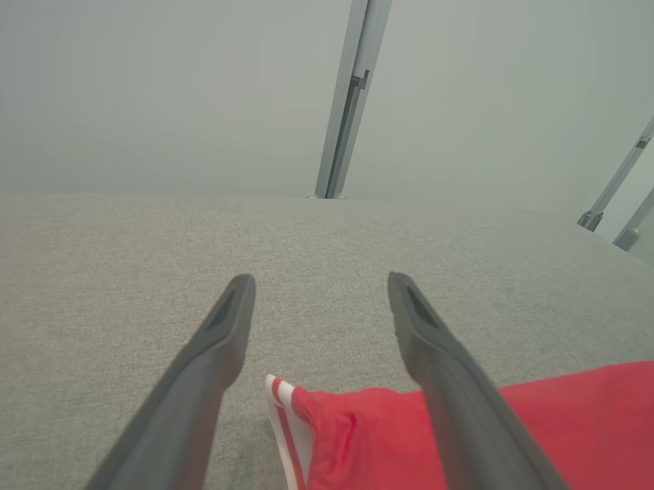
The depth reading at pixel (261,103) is 23.7 in.
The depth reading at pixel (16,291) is 7.9 in.
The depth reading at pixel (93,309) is 7.9 in.
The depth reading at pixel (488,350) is 9.4 in.
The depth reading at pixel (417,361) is 3.0 in.
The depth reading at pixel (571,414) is 7.2 in.
